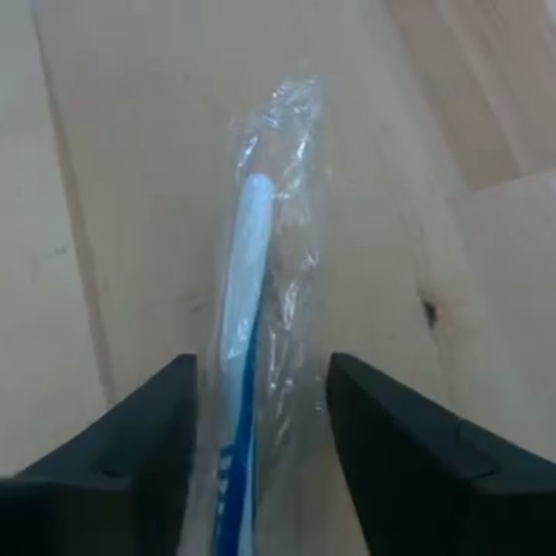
Relative to my fingertips, how far to the side is the toothbrush located at <255, 215>? Reply in plain English.
Looks like 0.3 centimeters to the left.
Find how much the toothbrush located at <255, 215> is above or below the end effector axis, per the wrist camera. Reply in plain English.
A correction of 3.1 centimeters up.
how far till the fingertips are even with the toothbrush located at <255, 215>
Reply in plain English.
1.6 centimeters ahead.
